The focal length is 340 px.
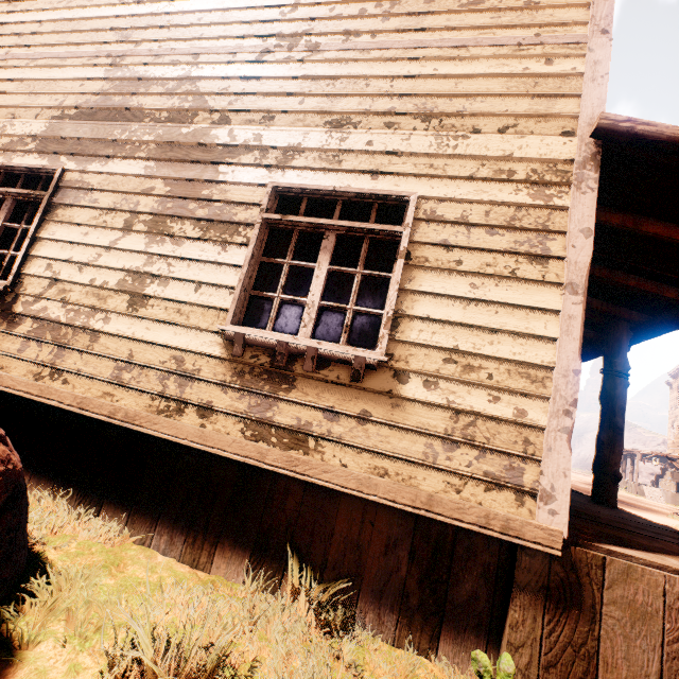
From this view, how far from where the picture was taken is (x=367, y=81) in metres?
3.35

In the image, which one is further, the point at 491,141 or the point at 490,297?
the point at 491,141

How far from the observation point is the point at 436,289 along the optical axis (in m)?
2.70

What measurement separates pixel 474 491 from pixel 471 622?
2.74 feet

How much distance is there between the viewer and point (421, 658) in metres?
2.03

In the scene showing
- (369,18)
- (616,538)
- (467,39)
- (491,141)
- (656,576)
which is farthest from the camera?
(369,18)

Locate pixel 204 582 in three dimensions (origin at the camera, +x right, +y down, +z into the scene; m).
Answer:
(-1.00, 1.80, 2.50)

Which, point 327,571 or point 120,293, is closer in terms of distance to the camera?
point 327,571

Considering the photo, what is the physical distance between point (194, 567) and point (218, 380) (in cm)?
147

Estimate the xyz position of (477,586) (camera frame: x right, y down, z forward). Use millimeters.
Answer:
(932, 1660, 2285)

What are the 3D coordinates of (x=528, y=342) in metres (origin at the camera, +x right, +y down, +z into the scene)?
(1.39, 0.02, 2.48)

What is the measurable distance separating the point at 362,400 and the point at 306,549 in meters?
1.18

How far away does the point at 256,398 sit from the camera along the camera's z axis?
2.79 metres

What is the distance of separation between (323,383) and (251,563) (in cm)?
147

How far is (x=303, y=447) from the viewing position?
262 centimetres

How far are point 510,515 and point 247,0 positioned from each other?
5.83 meters

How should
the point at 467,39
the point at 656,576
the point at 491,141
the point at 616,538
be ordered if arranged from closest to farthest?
the point at 656,576
the point at 616,538
the point at 491,141
the point at 467,39

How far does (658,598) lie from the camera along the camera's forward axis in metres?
2.00

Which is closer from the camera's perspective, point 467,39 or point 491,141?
point 491,141

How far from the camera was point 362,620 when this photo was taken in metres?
2.37

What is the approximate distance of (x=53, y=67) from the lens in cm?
441

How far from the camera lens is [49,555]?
2402 millimetres

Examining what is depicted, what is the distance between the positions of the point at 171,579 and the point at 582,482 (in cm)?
3730
